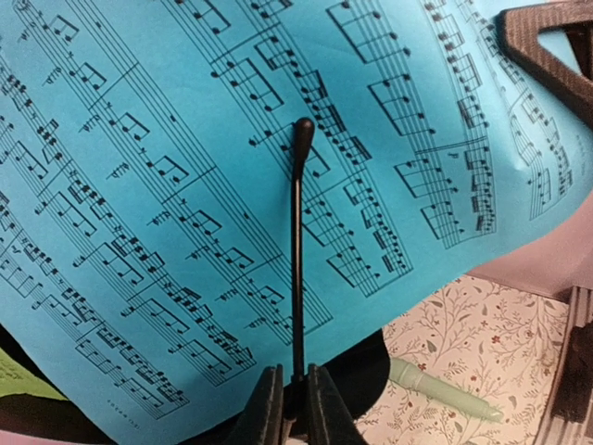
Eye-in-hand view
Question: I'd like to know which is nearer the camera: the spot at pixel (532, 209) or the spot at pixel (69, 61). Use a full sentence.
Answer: Of the spot at pixel (532, 209) and the spot at pixel (69, 61), the lower depth value goes to the spot at pixel (69, 61).

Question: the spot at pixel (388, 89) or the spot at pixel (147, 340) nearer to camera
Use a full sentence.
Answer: Between the spot at pixel (388, 89) and the spot at pixel (147, 340), the one more in the foreground is the spot at pixel (388, 89).

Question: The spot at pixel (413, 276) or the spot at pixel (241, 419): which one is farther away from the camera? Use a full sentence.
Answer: From the camera's viewpoint, the farther of the spot at pixel (413, 276) and the spot at pixel (241, 419) is the spot at pixel (413, 276).

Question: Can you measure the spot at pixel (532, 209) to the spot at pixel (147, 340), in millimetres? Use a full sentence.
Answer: The estimated distance from the spot at pixel (147, 340) to the spot at pixel (532, 209) is 171 millimeters.

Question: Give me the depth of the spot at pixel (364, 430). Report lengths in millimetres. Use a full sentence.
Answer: By my estimate, the spot at pixel (364, 430) is 456 millimeters from the camera.

